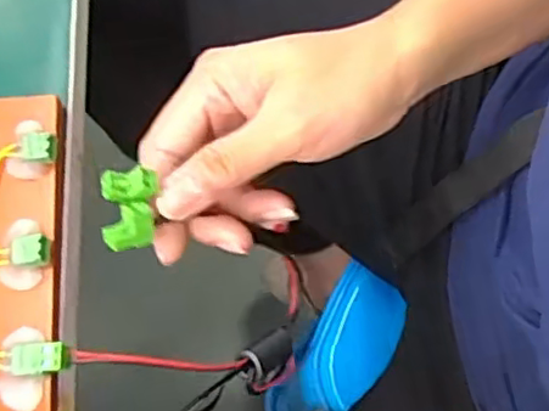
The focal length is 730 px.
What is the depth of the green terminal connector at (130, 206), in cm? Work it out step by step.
Edges: (135, 164), (137, 249)
Real size ≈ 3.4 cm
Size in the image = √((137 - 135)² + (249 - 164)²) = 85 px
Depth = focal length × real size / size in the image = 730 × 3.4 / 85 = 29.2 cm
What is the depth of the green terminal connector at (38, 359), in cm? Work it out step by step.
Edges: (6, 361), (70, 356)
Real size ≈ 2.5 cm
Size in the image = √((70 - 6)² + (361 - 356)²) = 64 px
Depth = focal length × real size / size in the image = 730 × 2.5 / 64 = 28.5 cm
